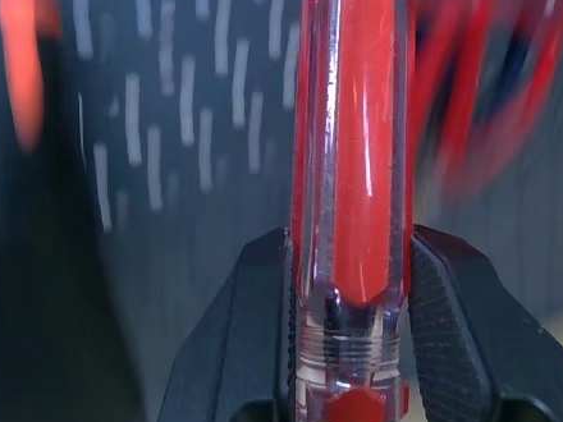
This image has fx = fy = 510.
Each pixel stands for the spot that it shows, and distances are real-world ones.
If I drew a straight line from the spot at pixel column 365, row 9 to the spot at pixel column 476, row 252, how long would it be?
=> 4.9 cm
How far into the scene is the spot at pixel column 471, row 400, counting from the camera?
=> 6.3 cm or so.
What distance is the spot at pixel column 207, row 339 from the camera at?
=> 6.9 cm from the camera.
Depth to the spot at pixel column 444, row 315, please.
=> 7.4 cm from the camera.
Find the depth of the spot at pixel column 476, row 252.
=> It's about 8.3 cm away.
